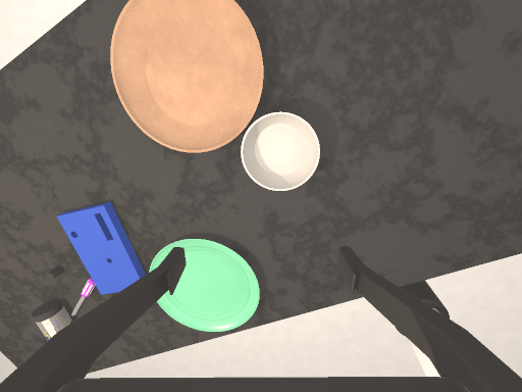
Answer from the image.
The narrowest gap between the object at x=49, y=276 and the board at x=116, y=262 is 7 cm.
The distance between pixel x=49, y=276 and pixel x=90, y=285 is 8 cm.
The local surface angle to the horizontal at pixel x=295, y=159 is 0°.
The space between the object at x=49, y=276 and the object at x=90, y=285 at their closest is 5 cm.
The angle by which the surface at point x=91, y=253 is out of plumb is 90°.
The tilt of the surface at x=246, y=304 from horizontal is 20°.
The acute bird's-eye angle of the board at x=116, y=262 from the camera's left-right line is 75°.
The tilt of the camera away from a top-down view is 22°.
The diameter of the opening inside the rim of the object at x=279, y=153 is 11 cm.
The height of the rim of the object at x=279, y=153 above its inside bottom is 3 cm.
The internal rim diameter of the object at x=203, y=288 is 21 cm.
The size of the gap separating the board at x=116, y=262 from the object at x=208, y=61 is 16 cm.
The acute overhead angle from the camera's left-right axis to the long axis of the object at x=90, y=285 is 54°.
